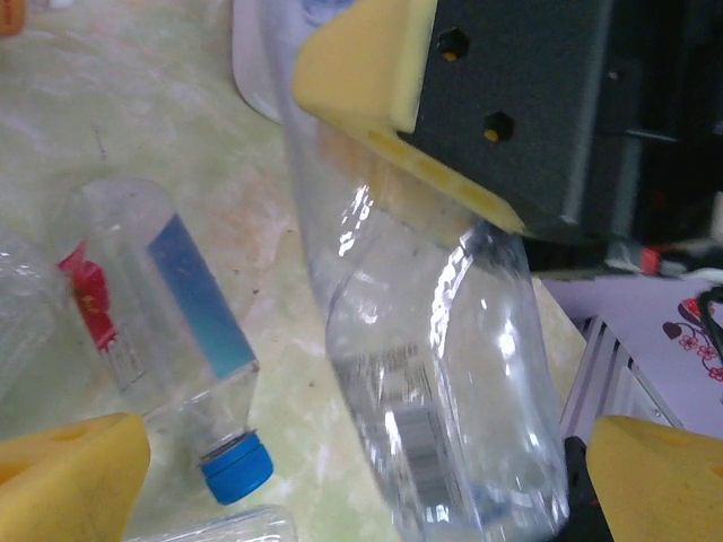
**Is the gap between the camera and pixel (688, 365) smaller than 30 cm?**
no

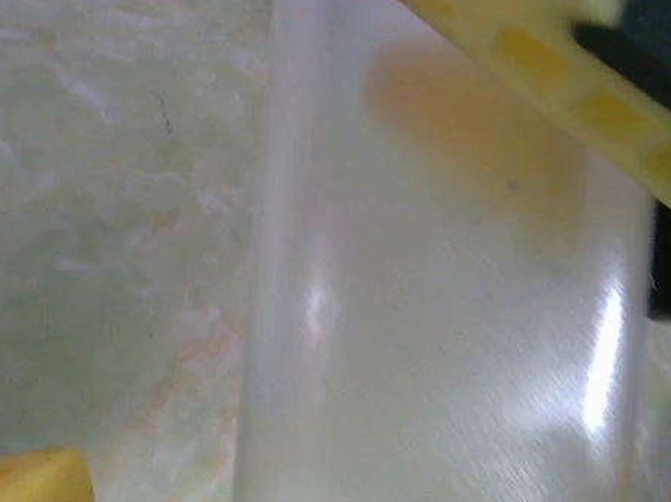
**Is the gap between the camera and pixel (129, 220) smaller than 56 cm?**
yes

